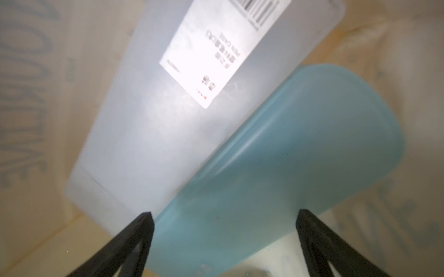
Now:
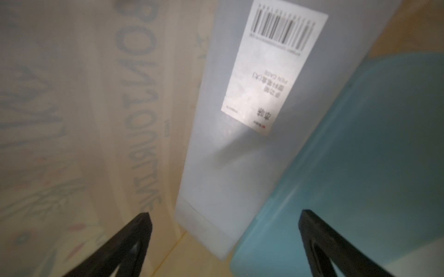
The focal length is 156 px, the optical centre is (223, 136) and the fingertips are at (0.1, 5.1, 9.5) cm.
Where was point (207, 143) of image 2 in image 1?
[132, 100]
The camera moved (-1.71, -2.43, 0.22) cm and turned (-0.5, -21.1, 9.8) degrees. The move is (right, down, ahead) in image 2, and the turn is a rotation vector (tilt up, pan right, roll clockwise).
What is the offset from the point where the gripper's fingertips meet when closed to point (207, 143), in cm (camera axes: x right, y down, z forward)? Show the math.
Same point in image 1: (132, 100)
Lens distortion: small
Corrected for the turn = (132, 100) rotated by (0.5, 21.1, -9.8) degrees = (193, 113)
Shift in y = 113 − 143 = -30 px
Pixels from centre = 113 − 136 = -23 px
Depth = (focal length × move down − pixels from centre × move ahead) / shift = (156 × (-2.43) − (-23) × 0.22) / (-30) = (-379.08 − (-5.06)) / (-30) = -374.02 / (-30) = 12.5 cm
Right of the camera = (x − centre x) × depth / focal length = (207 − 223) × 12.5 / 156 = -1.3 cm
Down from the camera = (y − centre y) × depth / focal length = (143 − 136) × 12.5 / 156 = 0.6 cm
From the fingertips = (right, down, depth) − fingertips = (-1.3, 0.6, 12.5) − (0.1, 5.1, 9.5) = (-1.4, -4.5, 3.0) cm
Between the fingers? no
